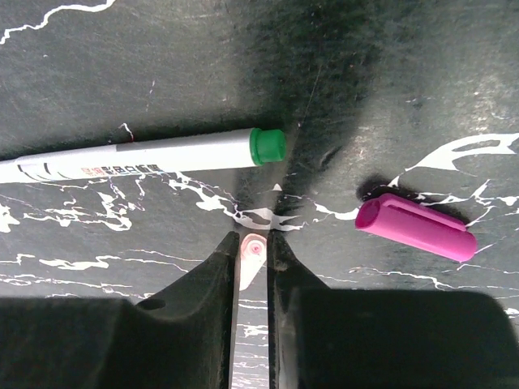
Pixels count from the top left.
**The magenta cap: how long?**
~42 mm

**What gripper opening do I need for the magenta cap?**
~14 mm

